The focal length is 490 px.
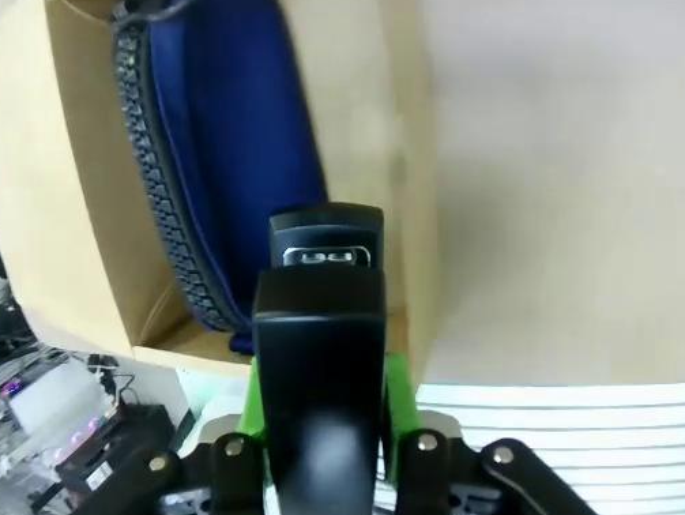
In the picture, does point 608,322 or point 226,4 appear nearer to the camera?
point 226,4

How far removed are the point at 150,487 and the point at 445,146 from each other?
0.223 metres

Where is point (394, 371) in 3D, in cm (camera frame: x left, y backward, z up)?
(-1.4, -13.0, -3.1)

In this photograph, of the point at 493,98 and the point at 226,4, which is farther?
the point at 493,98

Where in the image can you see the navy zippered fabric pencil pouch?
(239, 130)

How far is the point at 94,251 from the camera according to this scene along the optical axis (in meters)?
0.270

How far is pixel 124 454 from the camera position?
1.753m

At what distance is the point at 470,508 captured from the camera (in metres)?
0.101

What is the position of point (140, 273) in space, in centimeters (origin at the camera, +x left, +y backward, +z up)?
(13.0, -29.8, -1.0)

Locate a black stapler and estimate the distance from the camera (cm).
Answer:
(320, 320), 9.9 cm

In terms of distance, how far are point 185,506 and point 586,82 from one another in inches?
9.89

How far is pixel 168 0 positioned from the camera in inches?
7.59

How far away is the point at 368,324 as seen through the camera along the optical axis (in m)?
0.100

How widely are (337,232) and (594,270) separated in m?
0.198

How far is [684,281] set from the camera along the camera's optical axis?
239mm

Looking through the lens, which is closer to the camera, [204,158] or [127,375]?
[204,158]

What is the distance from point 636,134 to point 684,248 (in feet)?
0.236

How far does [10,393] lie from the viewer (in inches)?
64.60

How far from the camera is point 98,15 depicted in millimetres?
245
